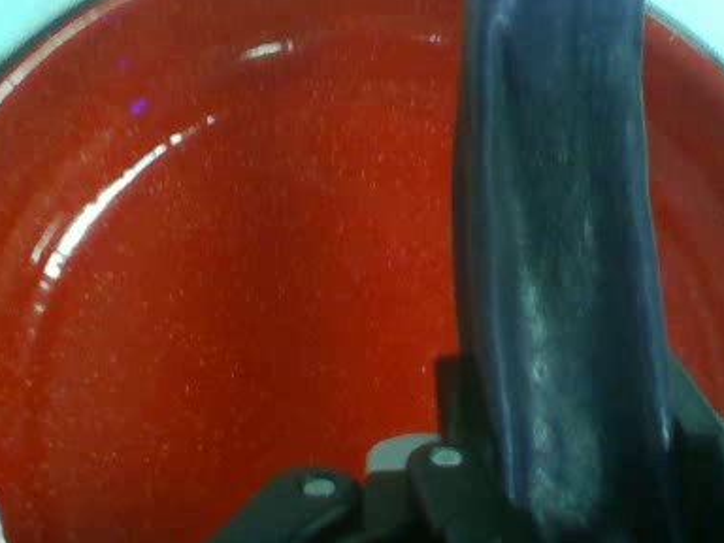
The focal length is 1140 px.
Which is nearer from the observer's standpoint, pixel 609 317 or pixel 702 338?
pixel 609 317

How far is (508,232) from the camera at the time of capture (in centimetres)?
16.2

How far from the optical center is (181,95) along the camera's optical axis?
0.30m

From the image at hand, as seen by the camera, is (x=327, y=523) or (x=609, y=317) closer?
(x=327, y=523)

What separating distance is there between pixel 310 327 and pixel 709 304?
4.33 inches

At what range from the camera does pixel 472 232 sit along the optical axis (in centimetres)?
16.6

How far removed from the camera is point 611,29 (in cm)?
16.6

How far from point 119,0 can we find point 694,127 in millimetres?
155

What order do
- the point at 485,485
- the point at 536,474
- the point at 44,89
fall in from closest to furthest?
the point at 485,485 < the point at 536,474 < the point at 44,89

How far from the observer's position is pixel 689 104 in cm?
30.7

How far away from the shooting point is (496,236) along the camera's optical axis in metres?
0.16

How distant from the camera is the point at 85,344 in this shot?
286 mm

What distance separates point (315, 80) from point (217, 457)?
10.4 centimetres

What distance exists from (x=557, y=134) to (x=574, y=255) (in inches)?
0.70

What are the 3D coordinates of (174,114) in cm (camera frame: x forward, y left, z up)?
(29.9, 4.9, 4.2)

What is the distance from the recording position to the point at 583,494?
6.03 inches

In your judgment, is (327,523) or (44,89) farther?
(44,89)

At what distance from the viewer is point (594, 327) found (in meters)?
0.16

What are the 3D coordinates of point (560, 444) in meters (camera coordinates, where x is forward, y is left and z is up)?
(0.155, -0.027, -0.023)

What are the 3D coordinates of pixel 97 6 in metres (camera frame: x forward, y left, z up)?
(0.278, 0.065, 0.065)

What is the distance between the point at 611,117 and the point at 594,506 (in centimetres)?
5.5

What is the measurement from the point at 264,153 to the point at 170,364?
6.2cm

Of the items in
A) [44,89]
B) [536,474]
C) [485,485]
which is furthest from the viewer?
[44,89]
